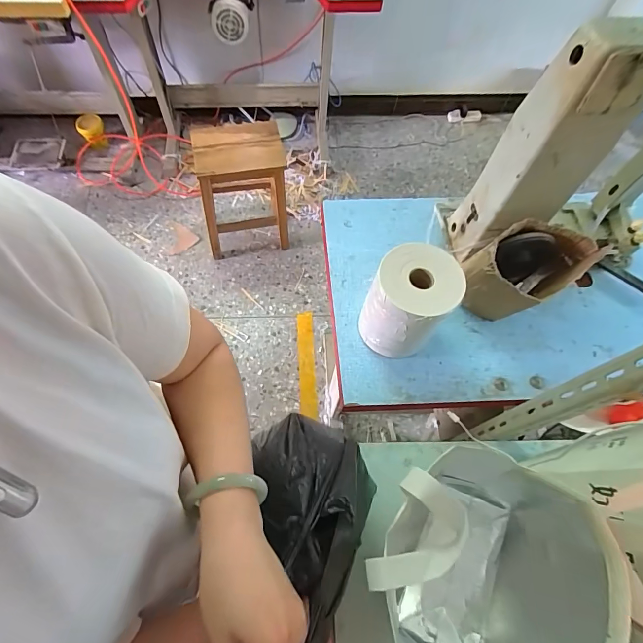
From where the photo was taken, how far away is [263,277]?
5.458 ft

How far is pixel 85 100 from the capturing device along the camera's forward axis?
1.823m

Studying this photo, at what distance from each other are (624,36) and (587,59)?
4.1 cm

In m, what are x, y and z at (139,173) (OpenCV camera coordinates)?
(-0.917, -0.733, 1.860)

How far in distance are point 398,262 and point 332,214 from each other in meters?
0.310

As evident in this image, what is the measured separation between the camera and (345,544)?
330 millimetres

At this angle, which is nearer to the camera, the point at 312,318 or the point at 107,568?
the point at 107,568

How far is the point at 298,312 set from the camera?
1.619 metres

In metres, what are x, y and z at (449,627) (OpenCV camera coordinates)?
(0.178, 0.433, 0.522)

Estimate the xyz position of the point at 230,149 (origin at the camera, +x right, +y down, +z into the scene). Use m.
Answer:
(-0.337, -0.618, 1.385)

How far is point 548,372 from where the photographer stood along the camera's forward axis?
0.735 m

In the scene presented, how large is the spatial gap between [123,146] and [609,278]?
204.3 centimetres

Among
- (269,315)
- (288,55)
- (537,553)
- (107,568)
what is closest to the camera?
(107,568)

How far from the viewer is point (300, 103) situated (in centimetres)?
202.0

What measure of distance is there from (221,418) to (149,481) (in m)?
0.104

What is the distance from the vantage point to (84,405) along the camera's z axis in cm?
21.2

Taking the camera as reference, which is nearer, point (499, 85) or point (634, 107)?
point (634, 107)

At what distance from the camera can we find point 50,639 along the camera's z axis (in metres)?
0.187

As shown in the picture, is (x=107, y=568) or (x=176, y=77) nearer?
(x=107, y=568)

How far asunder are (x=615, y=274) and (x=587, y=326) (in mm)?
154

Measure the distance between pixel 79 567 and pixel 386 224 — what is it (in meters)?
0.821

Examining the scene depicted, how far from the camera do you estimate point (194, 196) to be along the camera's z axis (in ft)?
6.053

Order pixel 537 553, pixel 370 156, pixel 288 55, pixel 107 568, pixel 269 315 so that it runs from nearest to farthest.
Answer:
pixel 107 568
pixel 537 553
pixel 269 315
pixel 288 55
pixel 370 156
